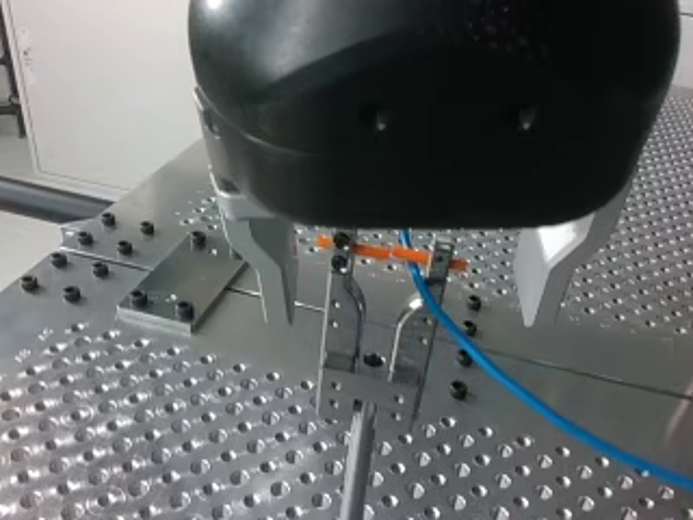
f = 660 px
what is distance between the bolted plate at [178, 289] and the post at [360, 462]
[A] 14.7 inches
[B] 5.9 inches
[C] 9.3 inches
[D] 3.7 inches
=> [C]
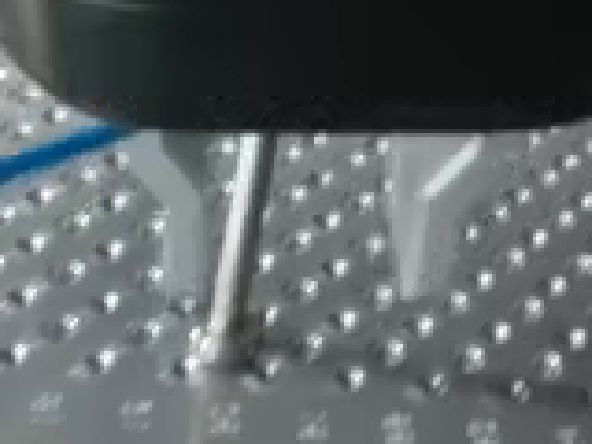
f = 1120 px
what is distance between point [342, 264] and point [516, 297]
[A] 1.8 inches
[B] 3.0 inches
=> [A]
